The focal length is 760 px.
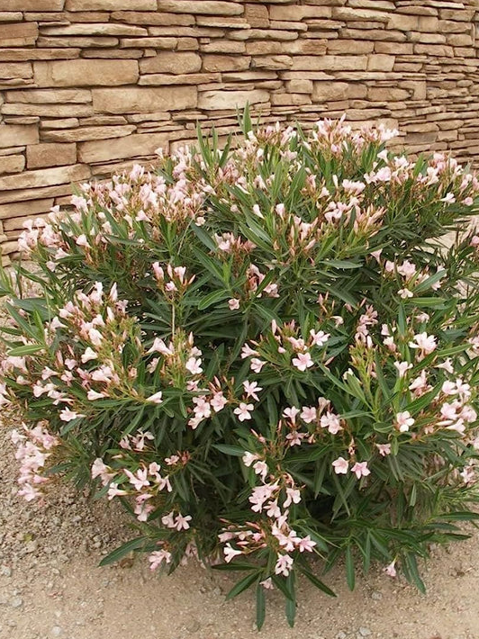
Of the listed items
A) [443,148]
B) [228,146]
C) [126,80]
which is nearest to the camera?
[228,146]

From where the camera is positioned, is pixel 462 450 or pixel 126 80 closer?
pixel 462 450

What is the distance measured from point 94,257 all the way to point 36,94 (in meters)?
2.14

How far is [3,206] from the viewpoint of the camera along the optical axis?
388cm

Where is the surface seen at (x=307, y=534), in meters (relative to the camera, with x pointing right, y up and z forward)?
(0.17, -0.53, 1.89)

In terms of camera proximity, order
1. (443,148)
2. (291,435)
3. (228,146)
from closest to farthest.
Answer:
(291,435), (228,146), (443,148)

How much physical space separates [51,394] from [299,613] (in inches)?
37.1

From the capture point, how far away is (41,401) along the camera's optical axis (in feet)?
6.47

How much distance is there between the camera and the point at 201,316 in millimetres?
1905

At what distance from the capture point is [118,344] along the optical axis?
5.57 feet

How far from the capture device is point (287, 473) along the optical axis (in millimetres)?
1796

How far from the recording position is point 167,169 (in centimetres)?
240

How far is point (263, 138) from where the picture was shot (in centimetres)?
235

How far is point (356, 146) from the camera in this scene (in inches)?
90.4

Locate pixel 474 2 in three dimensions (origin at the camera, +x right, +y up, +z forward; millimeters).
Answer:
(1912, 2588, 6009)

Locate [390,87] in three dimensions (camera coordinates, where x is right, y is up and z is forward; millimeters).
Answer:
(1128, 1734, 5565)

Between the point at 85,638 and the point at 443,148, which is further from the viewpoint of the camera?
the point at 443,148

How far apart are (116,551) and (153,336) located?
559 mm

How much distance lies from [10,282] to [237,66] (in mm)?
2793

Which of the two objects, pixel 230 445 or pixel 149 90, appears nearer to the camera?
pixel 230 445

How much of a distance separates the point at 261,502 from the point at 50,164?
272 centimetres

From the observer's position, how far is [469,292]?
7.50 ft

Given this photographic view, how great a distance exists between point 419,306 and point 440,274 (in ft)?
0.35
